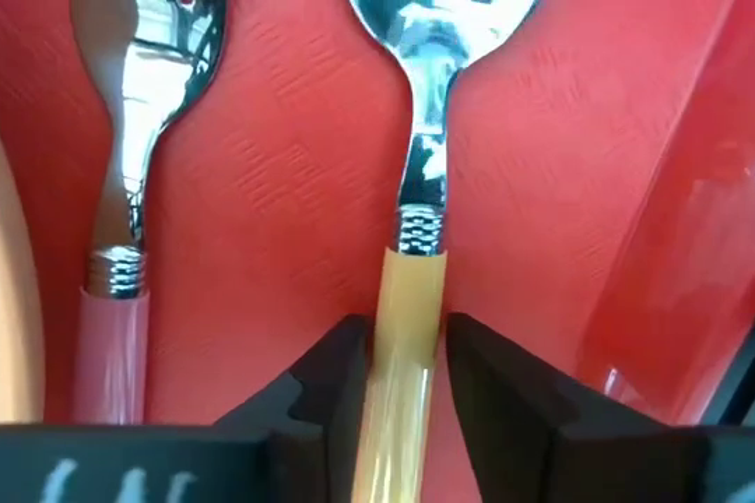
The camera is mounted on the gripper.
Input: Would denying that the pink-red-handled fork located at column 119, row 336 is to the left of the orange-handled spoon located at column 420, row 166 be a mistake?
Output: Yes
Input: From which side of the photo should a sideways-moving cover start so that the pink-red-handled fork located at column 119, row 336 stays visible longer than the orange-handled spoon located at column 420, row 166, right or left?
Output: Right
